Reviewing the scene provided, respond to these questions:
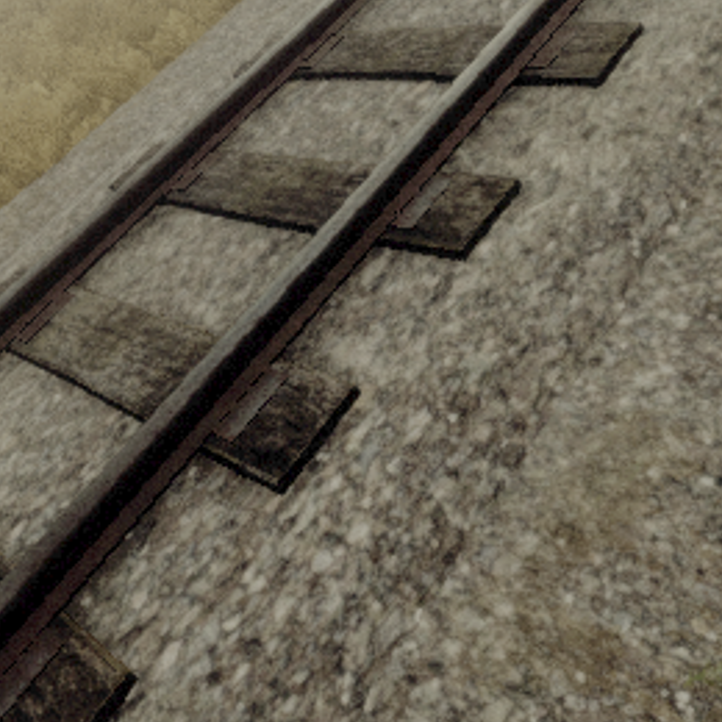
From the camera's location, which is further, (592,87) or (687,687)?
(592,87)

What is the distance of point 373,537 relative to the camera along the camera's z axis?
3.04 meters

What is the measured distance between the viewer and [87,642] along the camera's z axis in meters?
2.95

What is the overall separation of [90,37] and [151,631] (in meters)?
7.35

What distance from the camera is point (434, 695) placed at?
2.76 meters

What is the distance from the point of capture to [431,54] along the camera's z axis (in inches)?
194

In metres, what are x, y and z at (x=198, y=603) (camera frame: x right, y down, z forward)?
(-0.55, 0.76, 2.98)

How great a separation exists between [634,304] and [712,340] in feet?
1.01

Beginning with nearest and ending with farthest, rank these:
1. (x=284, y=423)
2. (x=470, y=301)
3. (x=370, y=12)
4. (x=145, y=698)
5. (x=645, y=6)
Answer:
(x=145, y=698) < (x=284, y=423) < (x=470, y=301) < (x=645, y=6) < (x=370, y=12)

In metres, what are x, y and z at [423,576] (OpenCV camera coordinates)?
(0.16, 0.63, 2.99)

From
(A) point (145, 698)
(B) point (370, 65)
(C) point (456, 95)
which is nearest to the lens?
(A) point (145, 698)

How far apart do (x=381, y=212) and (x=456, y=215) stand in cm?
34

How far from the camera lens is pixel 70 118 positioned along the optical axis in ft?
24.1

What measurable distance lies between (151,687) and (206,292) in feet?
6.08

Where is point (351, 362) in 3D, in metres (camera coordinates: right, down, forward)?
(-0.06, -0.02, 3.53)

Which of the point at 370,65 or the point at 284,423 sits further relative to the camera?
the point at 370,65

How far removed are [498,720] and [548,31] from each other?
3321 millimetres

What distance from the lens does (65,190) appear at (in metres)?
5.83

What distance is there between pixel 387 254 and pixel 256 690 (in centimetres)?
186

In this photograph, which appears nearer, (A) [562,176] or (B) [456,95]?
(A) [562,176]

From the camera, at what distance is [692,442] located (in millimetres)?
3047

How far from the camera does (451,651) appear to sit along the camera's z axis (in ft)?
9.28

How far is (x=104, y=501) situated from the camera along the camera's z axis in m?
3.13
